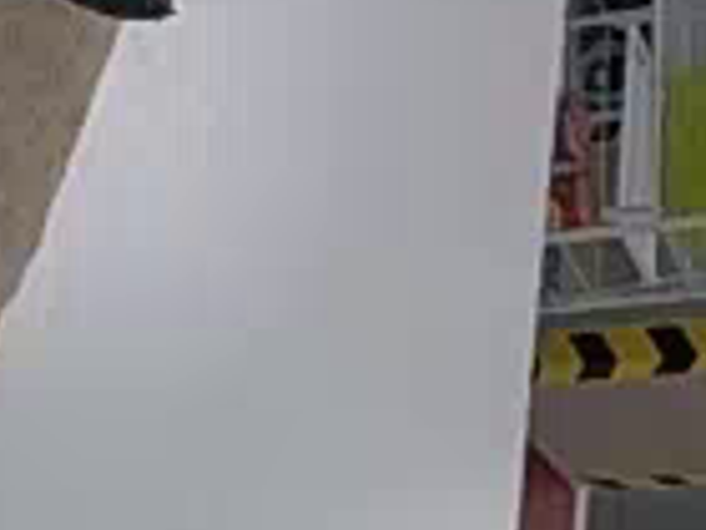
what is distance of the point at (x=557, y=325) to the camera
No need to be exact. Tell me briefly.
Its depth is about 253 cm.
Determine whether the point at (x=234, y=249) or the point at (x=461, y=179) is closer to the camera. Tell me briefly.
The point at (x=234, y=249) is the nearer one.
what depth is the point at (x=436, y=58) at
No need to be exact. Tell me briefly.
65 cm, roughly.
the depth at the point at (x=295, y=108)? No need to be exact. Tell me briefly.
Maybe 51 cm.
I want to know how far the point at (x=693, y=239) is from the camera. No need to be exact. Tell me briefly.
Its depth is about 183 cm.
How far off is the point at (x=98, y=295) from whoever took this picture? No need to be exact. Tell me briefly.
Approximately 39 cm.
